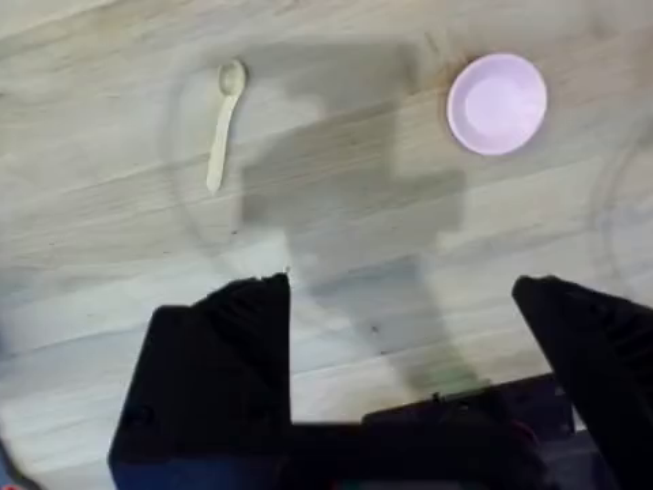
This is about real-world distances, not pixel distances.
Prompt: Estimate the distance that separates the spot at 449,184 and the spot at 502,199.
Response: Approximately 49 mm.

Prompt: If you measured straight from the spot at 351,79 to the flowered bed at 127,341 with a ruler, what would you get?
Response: No flowered bed in view.

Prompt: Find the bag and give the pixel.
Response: Bag not found.

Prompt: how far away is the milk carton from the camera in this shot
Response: Not in this picture.

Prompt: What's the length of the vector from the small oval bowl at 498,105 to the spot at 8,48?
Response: Approximately 415 mm.

